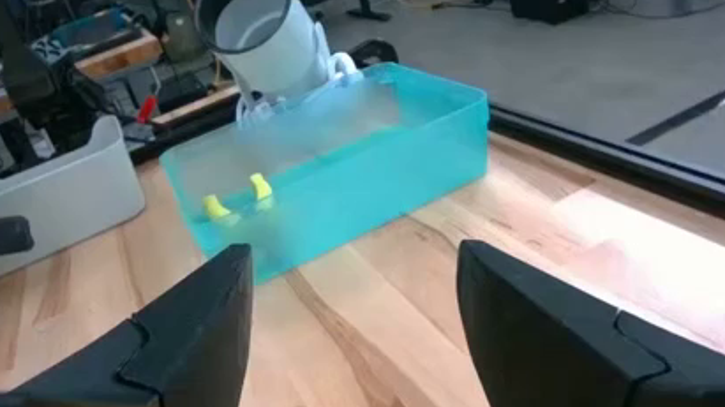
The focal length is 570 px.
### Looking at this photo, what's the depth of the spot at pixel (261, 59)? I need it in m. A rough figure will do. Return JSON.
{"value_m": 0.56}

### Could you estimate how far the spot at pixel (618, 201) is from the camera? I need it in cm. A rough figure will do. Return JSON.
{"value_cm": 41}

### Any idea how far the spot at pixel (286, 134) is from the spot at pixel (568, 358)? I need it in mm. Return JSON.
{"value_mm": 522}

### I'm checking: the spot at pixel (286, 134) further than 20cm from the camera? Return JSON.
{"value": true}

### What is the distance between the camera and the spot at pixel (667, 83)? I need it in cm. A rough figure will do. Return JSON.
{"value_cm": 244}

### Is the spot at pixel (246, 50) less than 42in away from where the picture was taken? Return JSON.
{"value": true}

